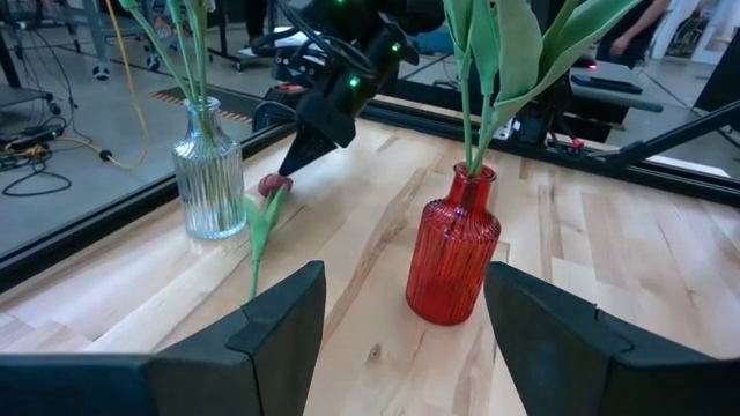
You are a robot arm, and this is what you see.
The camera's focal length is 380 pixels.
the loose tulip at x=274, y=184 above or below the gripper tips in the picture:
Above
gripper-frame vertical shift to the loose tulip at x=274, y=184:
Down: 6.4 cm
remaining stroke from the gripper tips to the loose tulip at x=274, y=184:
32.4 cm
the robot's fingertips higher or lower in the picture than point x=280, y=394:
Higher
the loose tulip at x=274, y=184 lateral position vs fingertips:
Left: 12.6 cm
